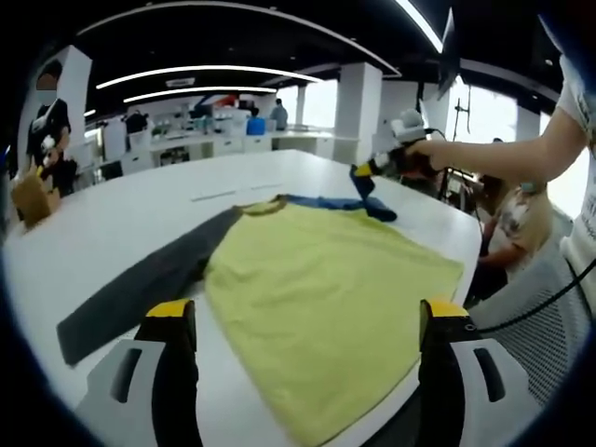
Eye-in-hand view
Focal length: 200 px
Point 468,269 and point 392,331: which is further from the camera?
Point 468,269.
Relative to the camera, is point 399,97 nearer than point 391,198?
Nope.
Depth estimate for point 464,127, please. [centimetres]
Roughly 270 cm.
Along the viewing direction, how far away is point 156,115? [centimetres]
Roughly 413 cm.
